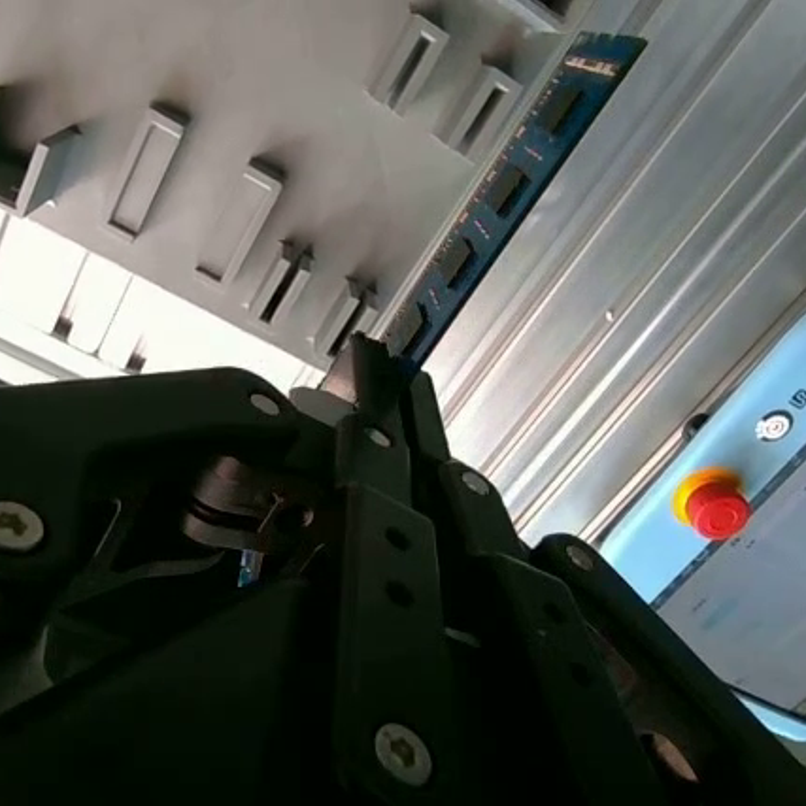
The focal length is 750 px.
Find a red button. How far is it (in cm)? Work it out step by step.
Location: (718, 512)
Edge pixels: (696, 489), (738, 532)
Size in pixels = √((738 − 696)² + (532 − 489)²) = 60 px
Actual size ≈ 3.0 cm
Distance = focal length × actual size / size in pixels = 750 × 3.0 / 60 = 37.5 cm
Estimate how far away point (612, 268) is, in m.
0.364
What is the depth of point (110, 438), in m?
0.093
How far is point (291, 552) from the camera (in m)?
0.114
